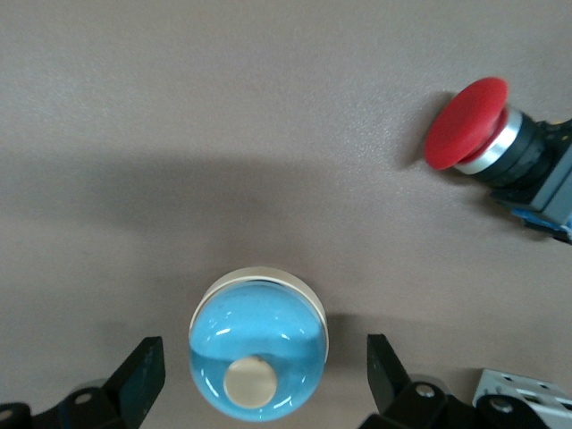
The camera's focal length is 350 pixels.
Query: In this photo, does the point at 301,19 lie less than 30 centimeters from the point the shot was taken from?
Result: yes
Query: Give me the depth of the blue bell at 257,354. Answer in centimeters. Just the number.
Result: 13.1
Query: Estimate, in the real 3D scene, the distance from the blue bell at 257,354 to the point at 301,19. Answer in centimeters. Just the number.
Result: 13.8
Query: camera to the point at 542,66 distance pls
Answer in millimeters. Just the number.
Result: 147
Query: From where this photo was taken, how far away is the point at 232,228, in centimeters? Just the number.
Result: 16.1
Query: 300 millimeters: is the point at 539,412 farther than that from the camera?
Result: no
